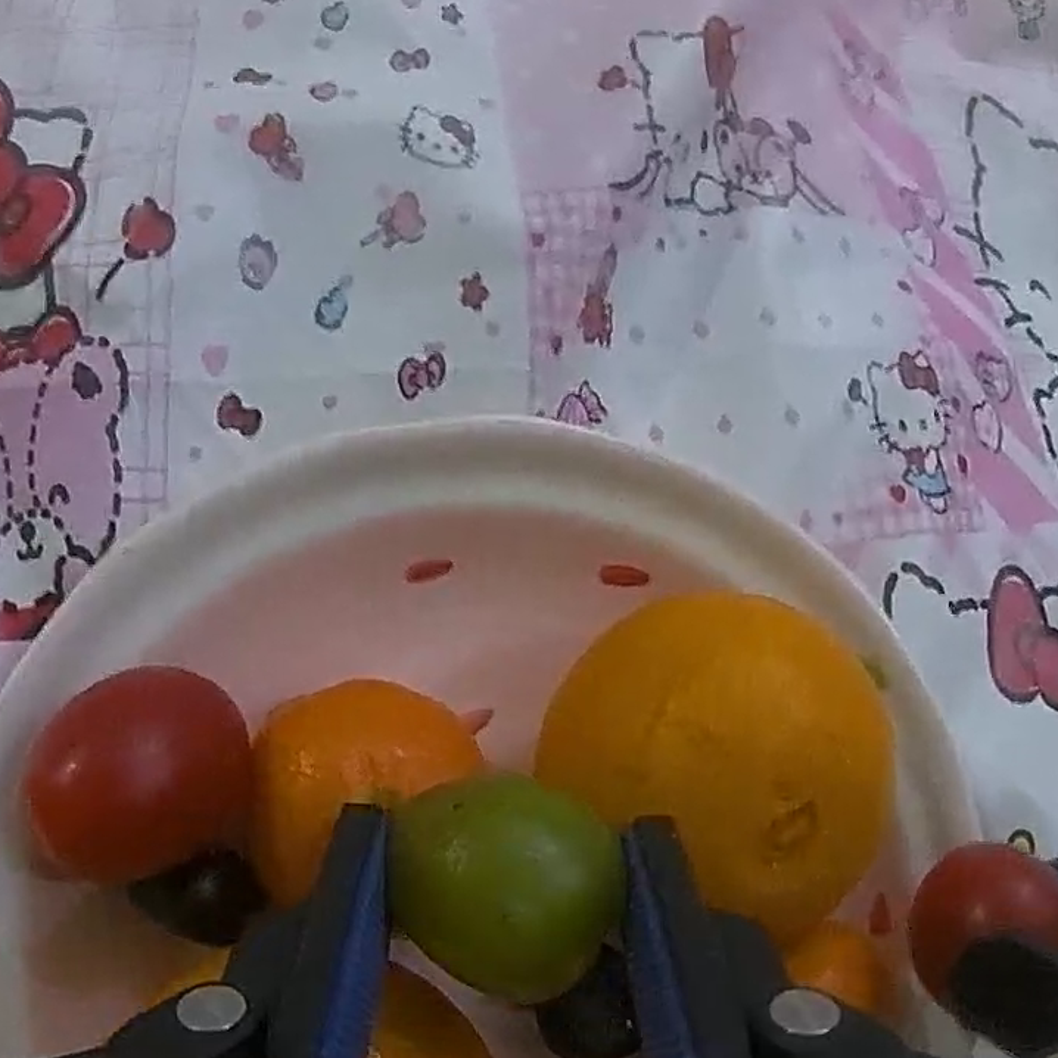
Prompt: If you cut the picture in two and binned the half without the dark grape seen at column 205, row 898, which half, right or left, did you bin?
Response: Right

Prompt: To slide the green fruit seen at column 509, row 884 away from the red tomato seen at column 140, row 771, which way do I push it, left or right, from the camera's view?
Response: Right

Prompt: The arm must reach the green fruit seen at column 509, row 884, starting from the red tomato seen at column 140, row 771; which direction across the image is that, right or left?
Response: Right

